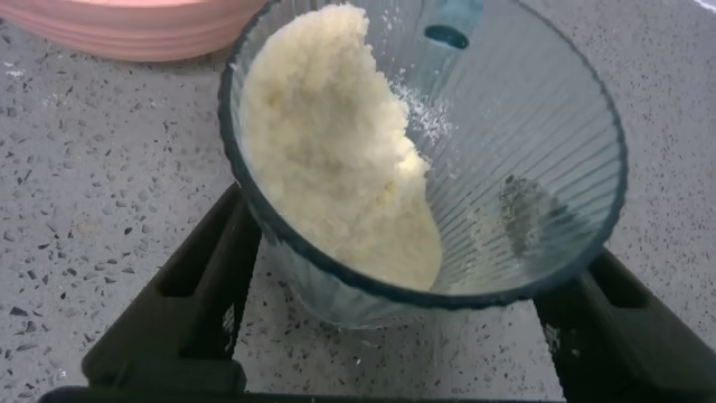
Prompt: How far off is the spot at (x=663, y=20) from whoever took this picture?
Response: 12.5 inches.

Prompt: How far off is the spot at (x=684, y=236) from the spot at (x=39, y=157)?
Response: 15.2 inches.

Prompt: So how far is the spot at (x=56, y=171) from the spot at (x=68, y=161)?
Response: 0.2 inches.

